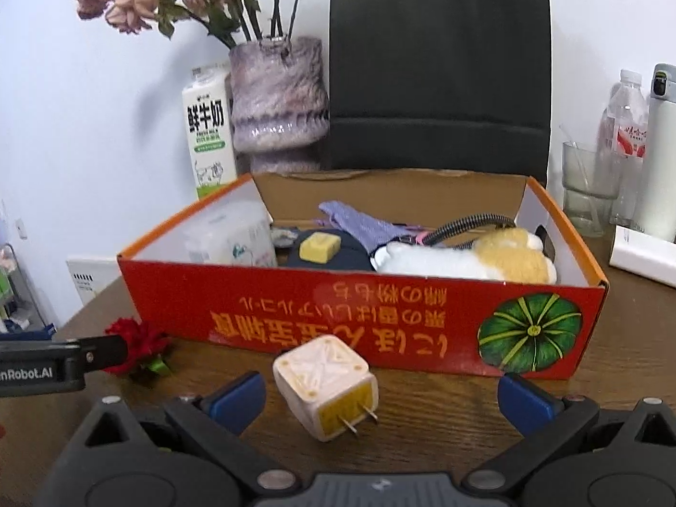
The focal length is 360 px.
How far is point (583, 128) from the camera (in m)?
0.423
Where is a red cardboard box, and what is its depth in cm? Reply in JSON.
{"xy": [363, 323], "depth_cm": 20.0}
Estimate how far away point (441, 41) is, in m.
0.323
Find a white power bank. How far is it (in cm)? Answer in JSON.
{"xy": [668, 269], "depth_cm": 28.2}
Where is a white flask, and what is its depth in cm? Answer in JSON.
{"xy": [668, 149], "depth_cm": 28.2}
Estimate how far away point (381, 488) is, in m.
0.053
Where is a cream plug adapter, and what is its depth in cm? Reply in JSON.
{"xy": [325, 385], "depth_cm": 16.9}
